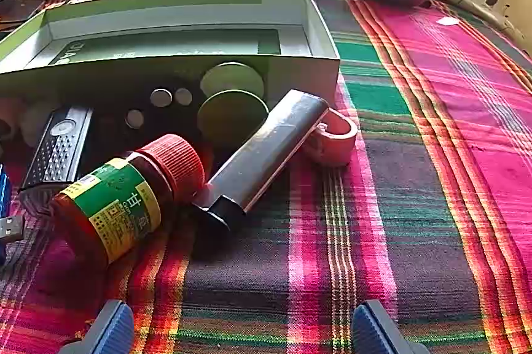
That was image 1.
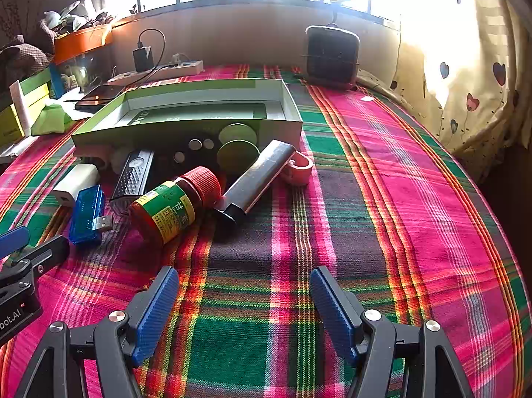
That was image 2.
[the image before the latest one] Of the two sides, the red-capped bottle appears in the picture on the left.
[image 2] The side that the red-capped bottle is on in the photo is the left.
